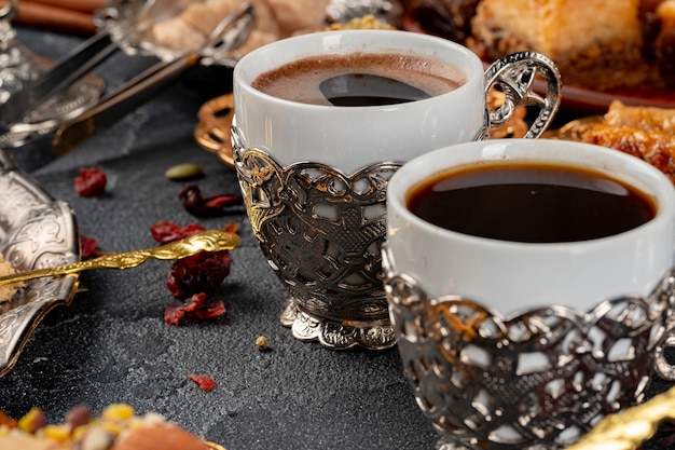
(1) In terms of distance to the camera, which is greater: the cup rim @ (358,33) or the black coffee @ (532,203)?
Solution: cup rim
